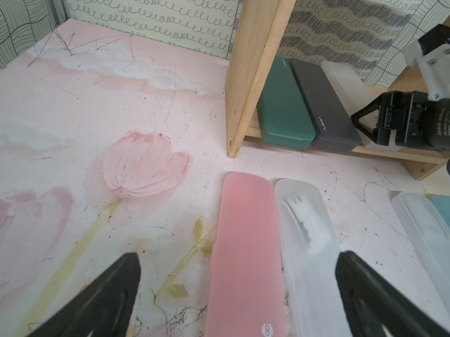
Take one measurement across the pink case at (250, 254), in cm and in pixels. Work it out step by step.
Physical size ≈ 7.9 cm
Opposite edges: (211, 254), (280, 254)
Size in the image = 280 - 211 = 69 px
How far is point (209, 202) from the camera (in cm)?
27.8
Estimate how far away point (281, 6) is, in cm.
18.5
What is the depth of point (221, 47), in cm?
55.3
